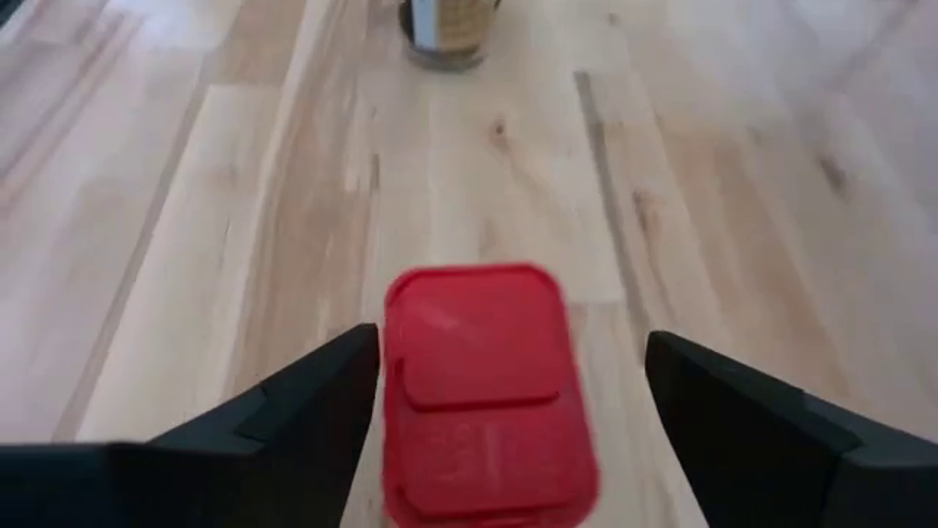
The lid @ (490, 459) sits 2.5 cm from the gripper's fingertips.
